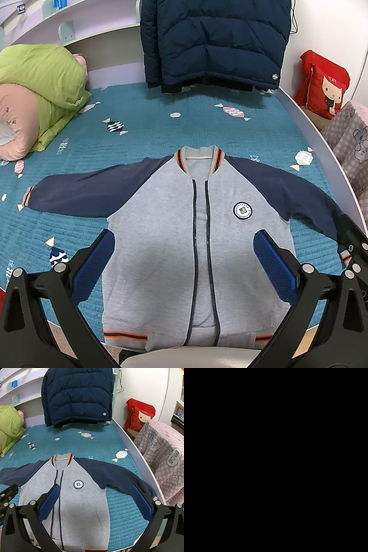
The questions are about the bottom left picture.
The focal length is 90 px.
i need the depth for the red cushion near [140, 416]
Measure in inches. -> around 33.2 inches
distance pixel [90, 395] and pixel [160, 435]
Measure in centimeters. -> around 53.0 centimeters
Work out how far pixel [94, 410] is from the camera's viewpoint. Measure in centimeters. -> around 59.1 centimeters
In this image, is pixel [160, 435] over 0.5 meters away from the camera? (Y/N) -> N
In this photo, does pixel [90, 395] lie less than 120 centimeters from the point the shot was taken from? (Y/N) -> Y
